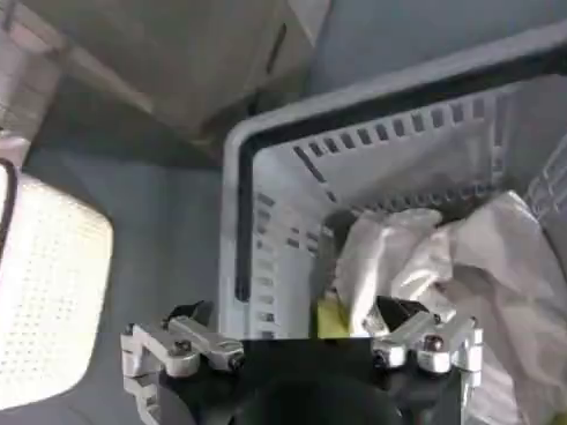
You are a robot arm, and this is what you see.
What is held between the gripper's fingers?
Nothing that can be seen
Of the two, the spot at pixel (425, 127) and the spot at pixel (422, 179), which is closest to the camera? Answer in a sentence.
That would be the spot at pixel (425, 127).
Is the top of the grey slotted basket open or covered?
Open
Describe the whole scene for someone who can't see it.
A two-fingered gripper is at the bottom of the view, over the edge of a grey plastic basket with slotted sides. Crumpled, shiny pale material lies in the basket, with a small yellow-green patch beside it. A white perforated container is on the left, and a brownish box-like object is at the top, all against a dull blue-grey surface.
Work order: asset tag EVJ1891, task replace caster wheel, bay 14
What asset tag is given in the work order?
The asset tag is EVJ1891.
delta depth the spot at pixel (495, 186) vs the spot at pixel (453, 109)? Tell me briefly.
Around 7.9 centimetres, I think.
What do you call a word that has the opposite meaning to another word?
An antonym
